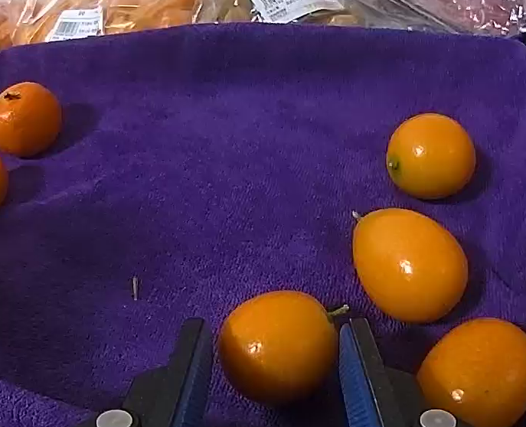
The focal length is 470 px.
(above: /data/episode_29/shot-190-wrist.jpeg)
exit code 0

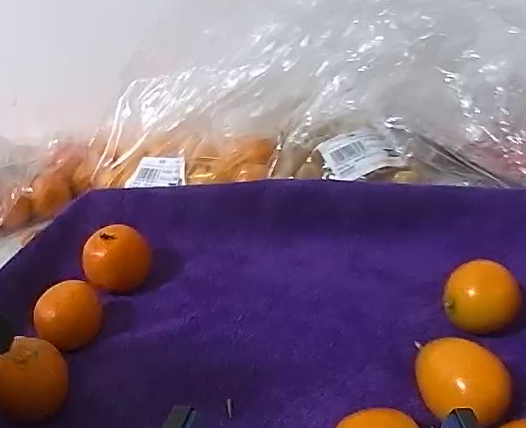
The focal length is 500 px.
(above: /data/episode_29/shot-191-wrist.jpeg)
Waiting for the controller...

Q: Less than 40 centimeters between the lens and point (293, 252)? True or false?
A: true
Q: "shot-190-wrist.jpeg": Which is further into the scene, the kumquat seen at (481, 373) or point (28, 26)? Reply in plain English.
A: Point (28, 26), it's more distant.
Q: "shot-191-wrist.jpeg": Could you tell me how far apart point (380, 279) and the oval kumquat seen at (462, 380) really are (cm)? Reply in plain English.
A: Close to 10.2 centimeters.
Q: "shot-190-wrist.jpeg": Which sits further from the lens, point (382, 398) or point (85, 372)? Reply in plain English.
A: Point (85, 372) is the more distant one.
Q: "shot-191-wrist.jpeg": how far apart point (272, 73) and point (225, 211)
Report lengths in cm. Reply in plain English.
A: That's roughly 14.0 centimeters.
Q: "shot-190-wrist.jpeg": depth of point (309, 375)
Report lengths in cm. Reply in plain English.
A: I'd say 11.4 centimeters.
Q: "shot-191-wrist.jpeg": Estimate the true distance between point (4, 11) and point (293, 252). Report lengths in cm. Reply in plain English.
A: Looks like 44.7 centimeters.
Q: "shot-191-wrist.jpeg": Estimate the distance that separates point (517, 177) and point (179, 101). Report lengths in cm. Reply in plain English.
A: approx 27.5 centimeters
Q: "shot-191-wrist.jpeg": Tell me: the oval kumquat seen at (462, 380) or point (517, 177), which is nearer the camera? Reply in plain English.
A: The oval kumquat seen at (462, 380) is nearer the lens.
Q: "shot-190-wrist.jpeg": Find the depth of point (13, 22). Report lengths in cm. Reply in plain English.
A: Point (13, 22) sits about 34.5 centimeters away.
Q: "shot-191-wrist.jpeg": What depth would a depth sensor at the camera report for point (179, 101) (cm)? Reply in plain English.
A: About 41.4 centimeters from the camera.
